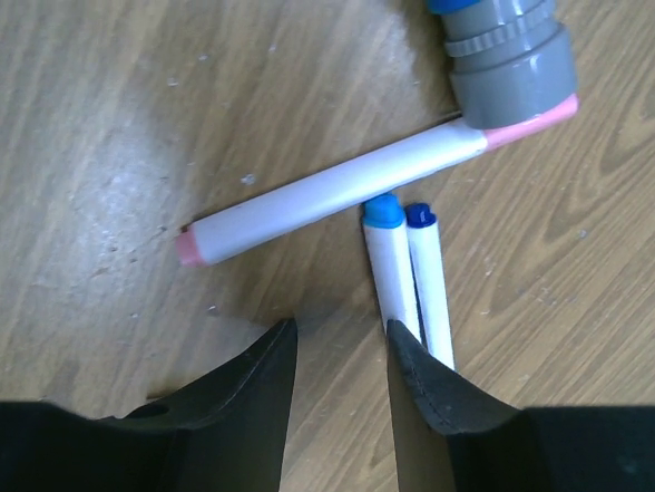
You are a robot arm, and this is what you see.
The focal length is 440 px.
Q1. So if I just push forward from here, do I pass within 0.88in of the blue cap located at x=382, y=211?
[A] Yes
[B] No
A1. B

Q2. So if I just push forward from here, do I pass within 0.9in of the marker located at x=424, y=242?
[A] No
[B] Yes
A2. A

